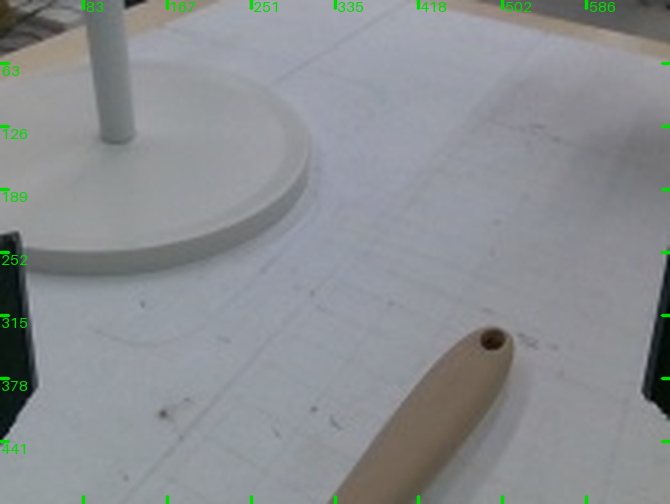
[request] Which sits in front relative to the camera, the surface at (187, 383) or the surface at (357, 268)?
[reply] The surface at (187, 383)
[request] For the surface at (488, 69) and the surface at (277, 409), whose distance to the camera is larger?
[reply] The surface at (488, 69)
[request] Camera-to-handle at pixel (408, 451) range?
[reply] About 8.8 inches
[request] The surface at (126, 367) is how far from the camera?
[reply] About 10.0 inches
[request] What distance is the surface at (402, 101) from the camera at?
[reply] About 18.2 inches
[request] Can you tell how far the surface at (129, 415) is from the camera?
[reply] About 9.3 inches
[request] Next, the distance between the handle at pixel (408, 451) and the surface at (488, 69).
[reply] About 14.4 inches
